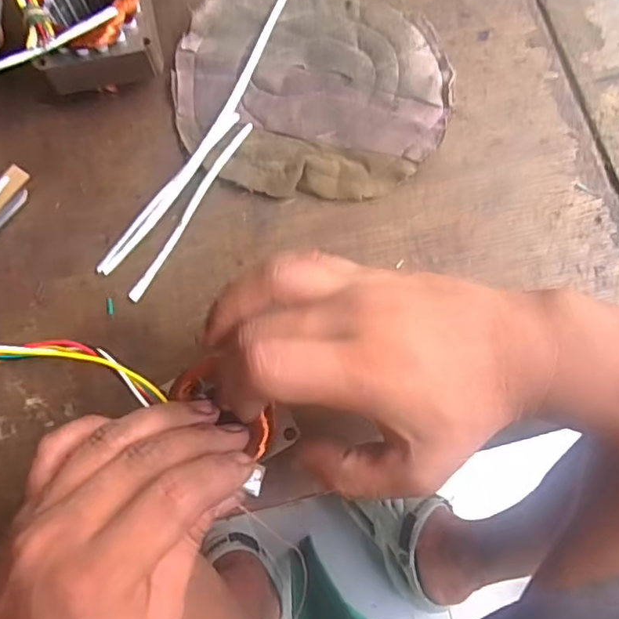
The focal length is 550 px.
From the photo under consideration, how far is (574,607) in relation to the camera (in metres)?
0.429

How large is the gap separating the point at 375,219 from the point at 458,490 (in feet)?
2.325

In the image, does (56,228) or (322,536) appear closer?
(56,228)

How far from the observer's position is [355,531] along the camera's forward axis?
36.12 inches

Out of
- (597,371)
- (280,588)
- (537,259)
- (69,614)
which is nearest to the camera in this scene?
(69,614)

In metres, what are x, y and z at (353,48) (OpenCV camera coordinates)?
(0.031, -0.181, 0.375)

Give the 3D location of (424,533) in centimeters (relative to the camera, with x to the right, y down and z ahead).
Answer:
(16.5, 32.0, 80.0)

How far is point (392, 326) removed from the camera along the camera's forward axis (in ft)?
0.722

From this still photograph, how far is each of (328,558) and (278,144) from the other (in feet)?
2.464

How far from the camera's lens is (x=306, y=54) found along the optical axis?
1.227 ft

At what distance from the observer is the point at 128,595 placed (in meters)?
0.206

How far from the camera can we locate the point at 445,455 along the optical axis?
0.759ft

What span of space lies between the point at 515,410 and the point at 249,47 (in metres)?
0.293

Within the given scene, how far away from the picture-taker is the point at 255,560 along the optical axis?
821mm

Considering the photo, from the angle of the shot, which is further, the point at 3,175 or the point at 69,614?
the point at 3,175

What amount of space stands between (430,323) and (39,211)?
26.2 cm

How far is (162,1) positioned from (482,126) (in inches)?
9.63

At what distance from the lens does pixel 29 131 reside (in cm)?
36.7

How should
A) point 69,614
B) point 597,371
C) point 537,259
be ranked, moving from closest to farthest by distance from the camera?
point 69,614 → point 597,371 → point 537,259

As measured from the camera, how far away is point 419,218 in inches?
13.77

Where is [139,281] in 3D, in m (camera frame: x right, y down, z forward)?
(-0.102, -0.017, 0.336)

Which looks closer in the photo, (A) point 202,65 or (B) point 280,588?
(A) point 202,65

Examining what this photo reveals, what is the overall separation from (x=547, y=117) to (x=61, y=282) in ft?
1.101
